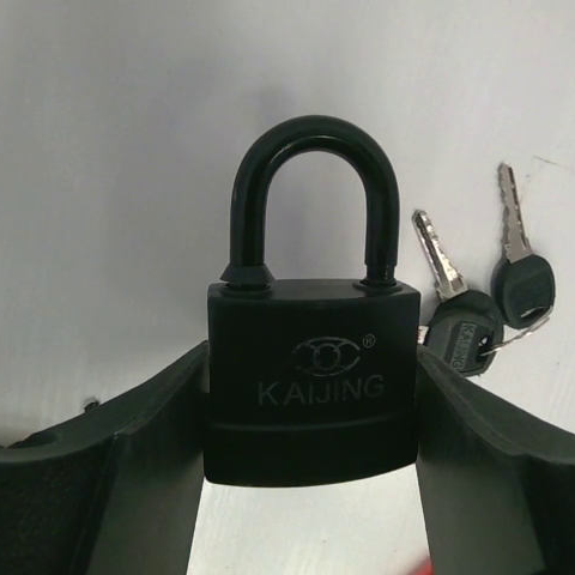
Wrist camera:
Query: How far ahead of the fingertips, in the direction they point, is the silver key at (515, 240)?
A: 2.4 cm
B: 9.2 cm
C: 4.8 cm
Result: C: 4.8 cm
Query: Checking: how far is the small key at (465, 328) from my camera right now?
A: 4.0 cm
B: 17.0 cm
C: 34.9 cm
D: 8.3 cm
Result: B: 17.0 cm
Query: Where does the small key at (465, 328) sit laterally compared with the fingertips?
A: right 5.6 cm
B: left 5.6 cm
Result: A: right 5.6 cm
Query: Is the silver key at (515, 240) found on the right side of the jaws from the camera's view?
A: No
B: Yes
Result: B: Yes
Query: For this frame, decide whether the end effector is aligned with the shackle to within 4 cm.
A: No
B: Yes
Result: A: No
